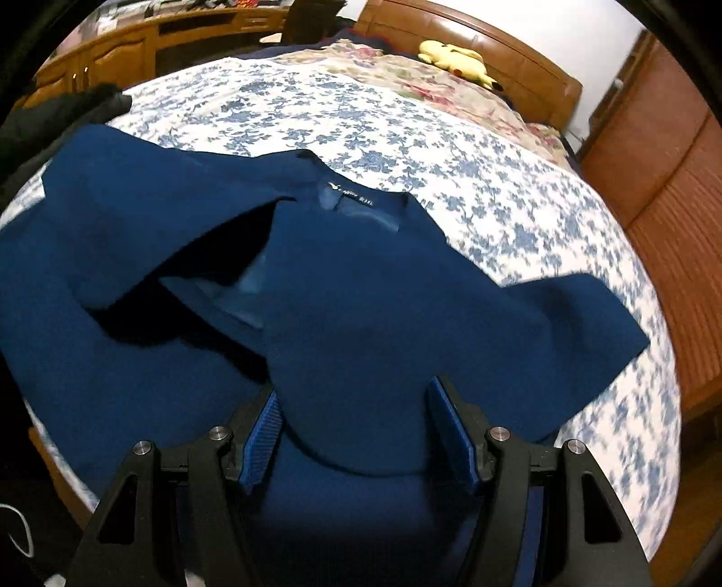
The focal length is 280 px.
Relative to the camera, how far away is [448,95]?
2.812 feet

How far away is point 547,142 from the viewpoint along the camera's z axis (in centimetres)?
96.8

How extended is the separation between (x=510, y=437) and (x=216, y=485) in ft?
0.27

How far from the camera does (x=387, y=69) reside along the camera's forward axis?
2.837 feet

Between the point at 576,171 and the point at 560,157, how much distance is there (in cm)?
10.2

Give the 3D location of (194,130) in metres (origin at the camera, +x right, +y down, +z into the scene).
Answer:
(-0.268, -0.286, 0.327)

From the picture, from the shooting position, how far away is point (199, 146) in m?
0.30

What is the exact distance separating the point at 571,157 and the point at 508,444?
61.10 inches

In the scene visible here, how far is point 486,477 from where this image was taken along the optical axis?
5.9 cm

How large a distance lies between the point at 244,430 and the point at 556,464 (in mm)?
98

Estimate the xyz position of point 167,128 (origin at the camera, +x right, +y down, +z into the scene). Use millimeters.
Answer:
(-334, -311, 324)

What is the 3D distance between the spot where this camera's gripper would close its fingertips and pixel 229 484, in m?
0.08

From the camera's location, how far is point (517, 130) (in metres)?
0.86

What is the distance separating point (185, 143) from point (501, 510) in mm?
487

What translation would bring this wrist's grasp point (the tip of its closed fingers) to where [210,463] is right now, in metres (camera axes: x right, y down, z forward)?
(-0.041, 0.005, -0.071)

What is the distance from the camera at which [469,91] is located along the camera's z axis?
37.05 inches

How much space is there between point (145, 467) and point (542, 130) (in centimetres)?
171.8

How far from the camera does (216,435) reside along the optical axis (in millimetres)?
70

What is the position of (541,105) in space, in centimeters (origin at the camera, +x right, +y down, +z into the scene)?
(108.1, -118.9, 105.8)

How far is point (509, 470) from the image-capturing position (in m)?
0.06
